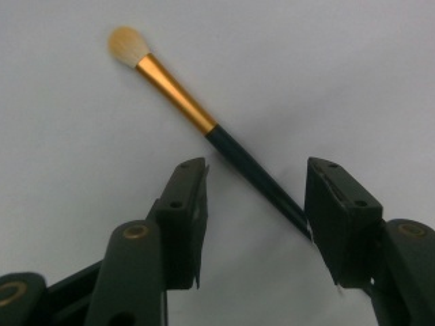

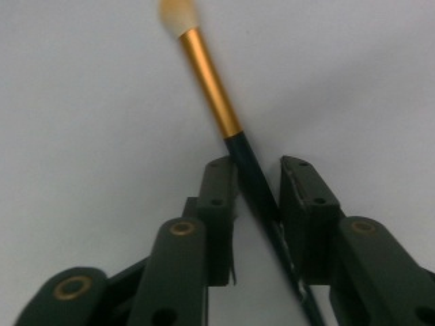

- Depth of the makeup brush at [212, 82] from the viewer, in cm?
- 9.7 cm.
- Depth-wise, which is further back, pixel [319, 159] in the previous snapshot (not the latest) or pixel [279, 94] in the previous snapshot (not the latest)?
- Pixel [279, 94] in the previous snapshot (not the latest).
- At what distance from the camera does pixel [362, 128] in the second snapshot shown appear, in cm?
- 10.3 cm.
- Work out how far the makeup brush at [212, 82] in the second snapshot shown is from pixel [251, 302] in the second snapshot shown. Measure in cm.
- 8.4 cm.
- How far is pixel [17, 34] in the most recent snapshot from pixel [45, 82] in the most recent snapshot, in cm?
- 1.6 cm.
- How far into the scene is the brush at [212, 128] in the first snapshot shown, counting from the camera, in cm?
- 11.3 cm.
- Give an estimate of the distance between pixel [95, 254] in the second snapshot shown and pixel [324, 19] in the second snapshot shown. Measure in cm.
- 11.5 cm.
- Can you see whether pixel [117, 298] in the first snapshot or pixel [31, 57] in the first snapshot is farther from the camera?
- Pixel [31, 57] in the first snapshot.
